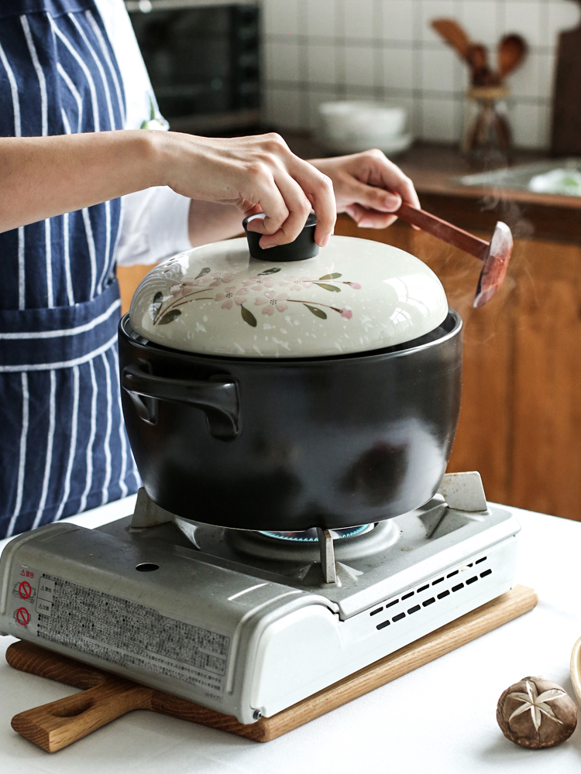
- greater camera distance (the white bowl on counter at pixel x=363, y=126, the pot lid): white bowl on counter
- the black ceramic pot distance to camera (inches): 38.1
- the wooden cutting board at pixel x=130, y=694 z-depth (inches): 39.6
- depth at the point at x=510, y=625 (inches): 43.6
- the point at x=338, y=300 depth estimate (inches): 38.6
